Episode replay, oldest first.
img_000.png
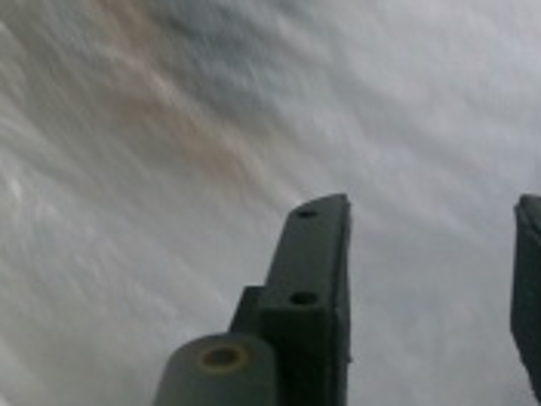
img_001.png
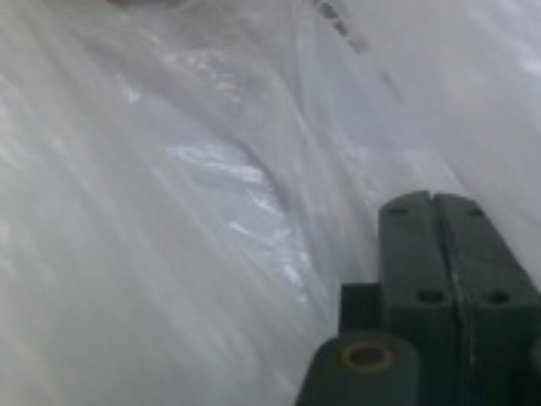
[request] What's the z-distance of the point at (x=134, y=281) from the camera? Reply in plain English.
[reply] About 100 millimeters from the camera.
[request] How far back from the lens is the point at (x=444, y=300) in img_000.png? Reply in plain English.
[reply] I'd say 202 millimeters.
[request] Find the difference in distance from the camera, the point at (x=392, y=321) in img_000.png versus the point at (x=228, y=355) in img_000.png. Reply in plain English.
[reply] 130 millimeters more distance.
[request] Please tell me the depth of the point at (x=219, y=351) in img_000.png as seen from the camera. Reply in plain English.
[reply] Close to 73 millimeters.
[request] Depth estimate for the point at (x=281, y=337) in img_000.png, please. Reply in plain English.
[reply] I'd estimate 74 millimeters.
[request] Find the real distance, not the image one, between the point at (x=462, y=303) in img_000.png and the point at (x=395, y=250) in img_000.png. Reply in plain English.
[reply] Somewhere around 27 millimeters.
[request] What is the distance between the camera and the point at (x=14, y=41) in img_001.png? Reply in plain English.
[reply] Maybe 112 millimeters.
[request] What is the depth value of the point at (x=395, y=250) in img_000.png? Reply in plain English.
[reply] I'd estimate 211 millimeters.
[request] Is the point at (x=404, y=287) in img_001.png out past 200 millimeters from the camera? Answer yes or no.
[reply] no
